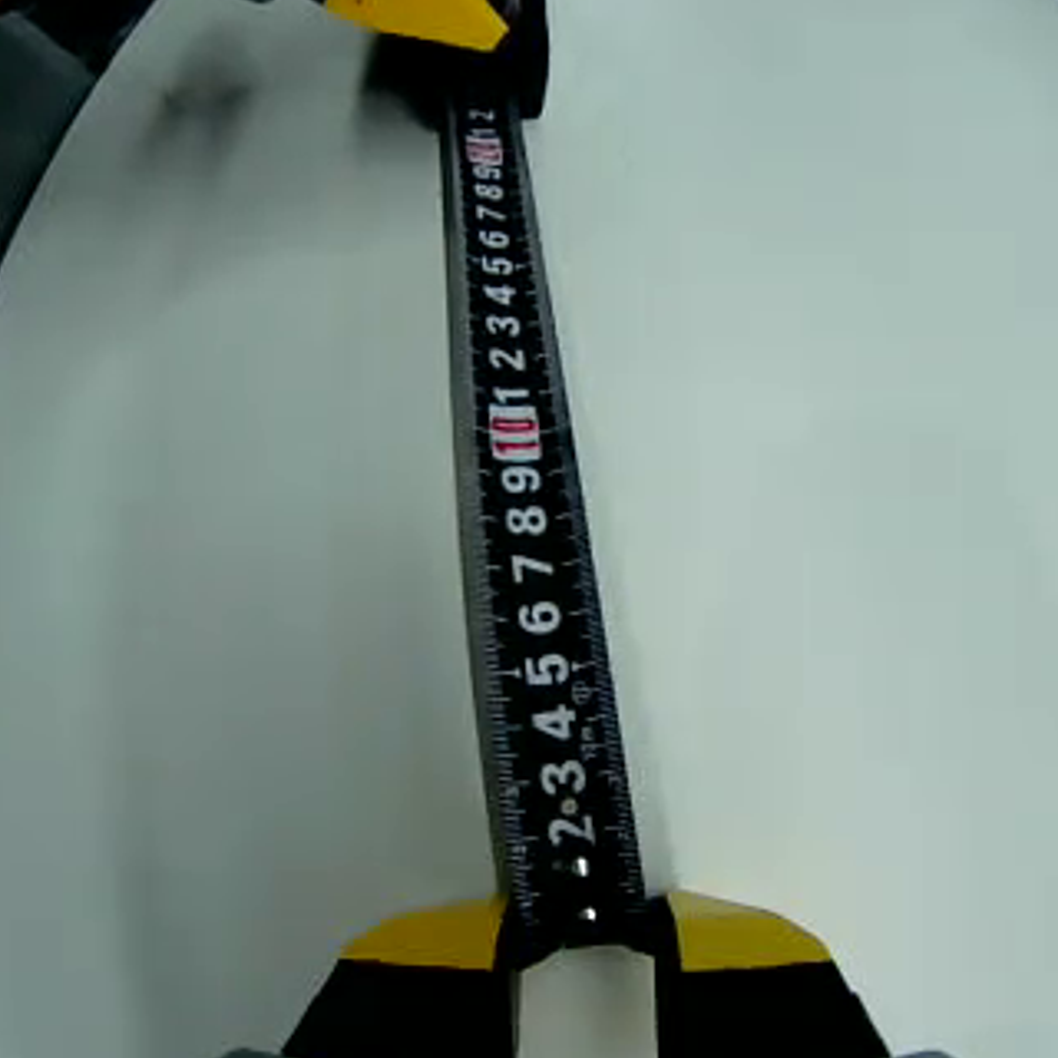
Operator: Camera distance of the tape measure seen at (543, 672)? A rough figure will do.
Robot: 12 centimetres
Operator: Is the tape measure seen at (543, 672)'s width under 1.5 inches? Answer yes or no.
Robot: yes
